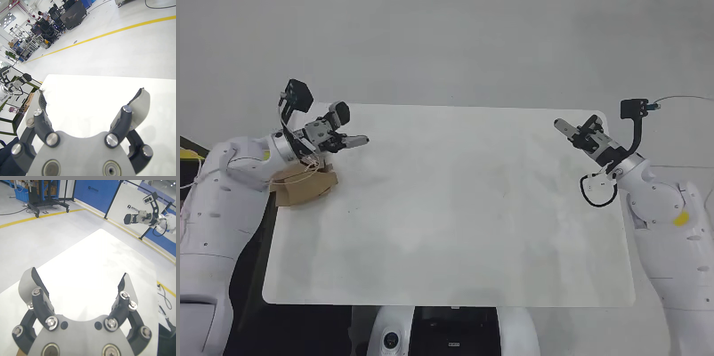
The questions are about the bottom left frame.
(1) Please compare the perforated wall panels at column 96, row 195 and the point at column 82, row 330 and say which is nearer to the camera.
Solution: The point at column 82, row 330.
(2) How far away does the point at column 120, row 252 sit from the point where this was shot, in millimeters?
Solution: 630 millimeters.
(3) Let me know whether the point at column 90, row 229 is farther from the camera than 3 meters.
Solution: No.
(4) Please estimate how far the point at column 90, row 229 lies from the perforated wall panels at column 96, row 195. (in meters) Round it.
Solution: 1.65 meters.
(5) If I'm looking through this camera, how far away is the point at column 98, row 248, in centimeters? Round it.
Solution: 55 centimeters.
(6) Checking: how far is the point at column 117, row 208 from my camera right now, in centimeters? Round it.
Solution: 264 centimeters.
